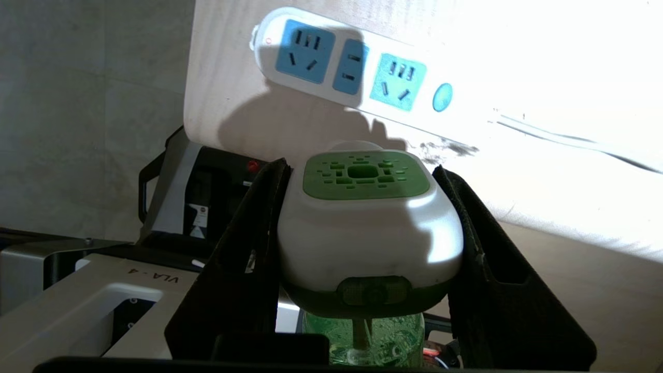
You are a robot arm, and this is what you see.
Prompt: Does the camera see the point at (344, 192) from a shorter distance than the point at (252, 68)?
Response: yes

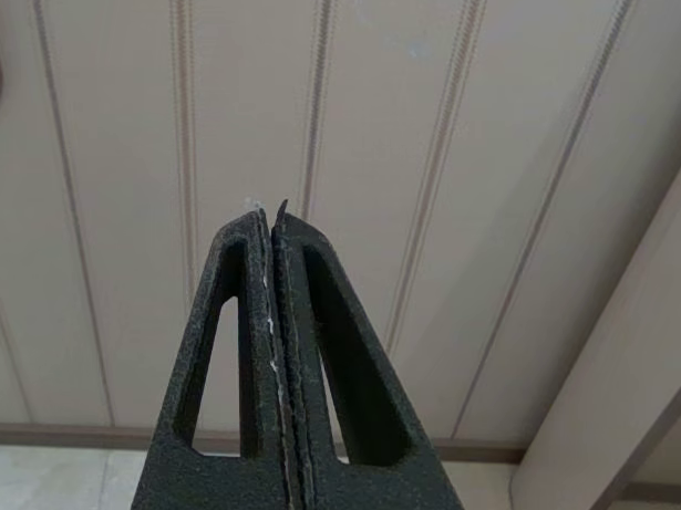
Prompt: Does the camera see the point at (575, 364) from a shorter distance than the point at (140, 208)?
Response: no

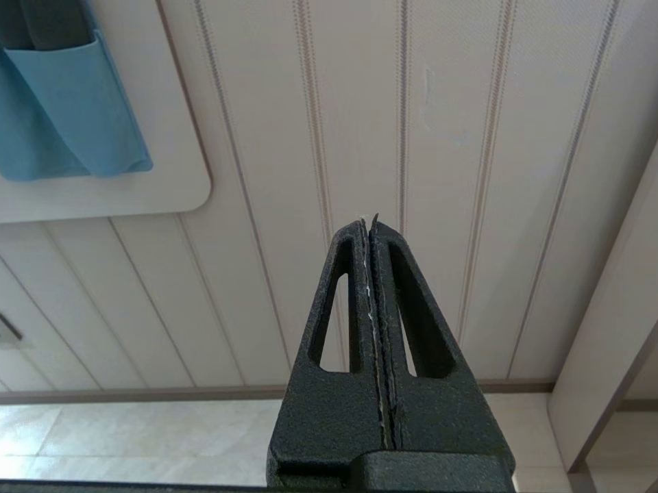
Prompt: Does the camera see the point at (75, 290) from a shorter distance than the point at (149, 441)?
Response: yes

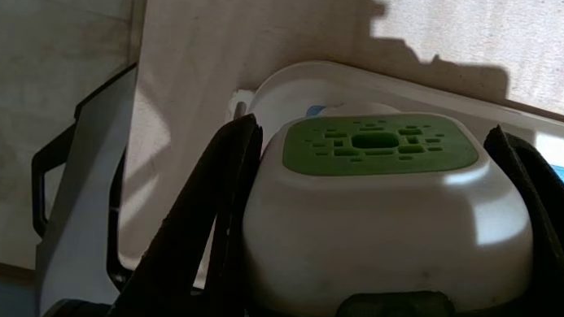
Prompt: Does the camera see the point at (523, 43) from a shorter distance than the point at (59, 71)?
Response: yes

